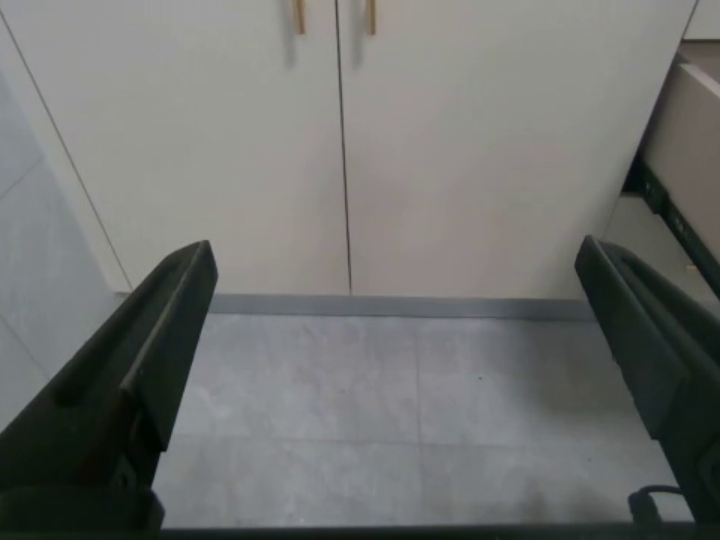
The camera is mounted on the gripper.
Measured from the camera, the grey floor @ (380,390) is 32.7 in away.
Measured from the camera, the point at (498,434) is 30.0 in away.
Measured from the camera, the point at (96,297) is 31.1 in away.
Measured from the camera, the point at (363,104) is 23.7 in away.
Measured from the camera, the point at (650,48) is 21.4 in away.
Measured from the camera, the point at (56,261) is 27.4 in away.
